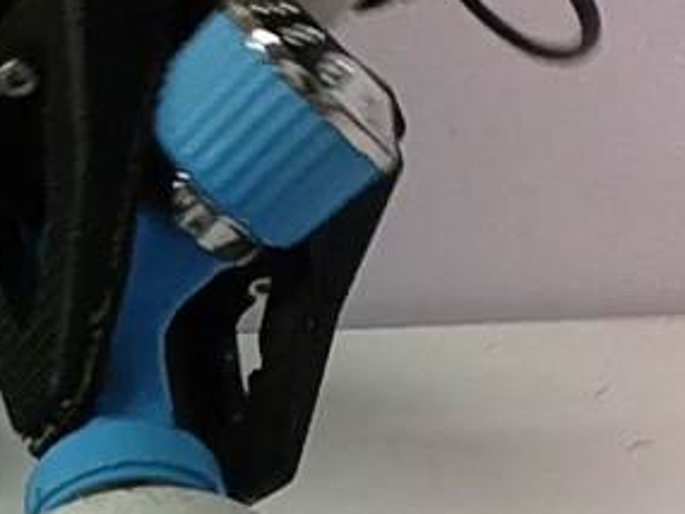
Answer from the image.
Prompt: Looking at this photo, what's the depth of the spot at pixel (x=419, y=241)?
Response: 67.1 cm.

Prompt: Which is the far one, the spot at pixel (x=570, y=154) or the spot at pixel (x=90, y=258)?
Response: The spot at pixel (x=570, y=154).

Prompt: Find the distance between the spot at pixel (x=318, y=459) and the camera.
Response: 54.7 cm.

